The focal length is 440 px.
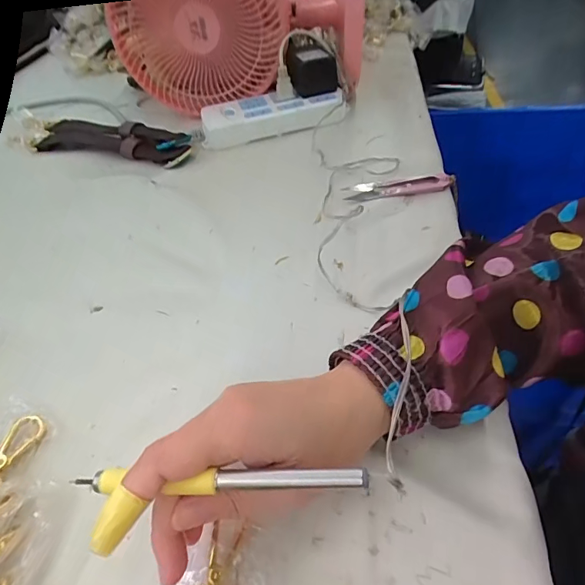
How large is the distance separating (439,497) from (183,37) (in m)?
0.596

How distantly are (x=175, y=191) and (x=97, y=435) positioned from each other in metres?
0.298

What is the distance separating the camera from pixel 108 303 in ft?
1.235

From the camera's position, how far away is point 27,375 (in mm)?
328

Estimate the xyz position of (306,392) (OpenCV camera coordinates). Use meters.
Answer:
(0.007, 0.049, 0.216)

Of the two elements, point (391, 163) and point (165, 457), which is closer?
point (165, 457)

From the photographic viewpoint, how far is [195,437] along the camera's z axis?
18.9 centimetres

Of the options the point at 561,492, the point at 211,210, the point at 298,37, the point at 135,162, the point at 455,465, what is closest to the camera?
the point at 455,465

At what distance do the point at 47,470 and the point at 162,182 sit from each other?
13.34 inches

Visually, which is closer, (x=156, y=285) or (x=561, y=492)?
(x=561, y=492)

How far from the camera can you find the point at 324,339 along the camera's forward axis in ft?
1.080

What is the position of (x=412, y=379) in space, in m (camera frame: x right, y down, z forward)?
(0.064, 0.046, 0.232)

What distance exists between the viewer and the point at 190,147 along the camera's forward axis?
560 millimetres

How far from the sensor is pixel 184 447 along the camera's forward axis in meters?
0.187

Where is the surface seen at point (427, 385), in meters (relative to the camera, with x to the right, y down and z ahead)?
(0.072, 0.049, 0.234)

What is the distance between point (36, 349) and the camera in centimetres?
34.8

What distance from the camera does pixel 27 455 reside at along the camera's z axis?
0.276 metres

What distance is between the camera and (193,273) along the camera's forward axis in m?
0.391

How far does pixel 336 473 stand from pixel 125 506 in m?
0.087

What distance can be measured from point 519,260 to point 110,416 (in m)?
0.289

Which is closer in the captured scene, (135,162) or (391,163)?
(391,163)

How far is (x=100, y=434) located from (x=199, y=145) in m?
0.393

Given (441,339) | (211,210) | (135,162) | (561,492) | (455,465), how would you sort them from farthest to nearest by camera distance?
1. (135,162)
2. (211,210)
3. (561,492)
4. (455,465)
5. (441,339)
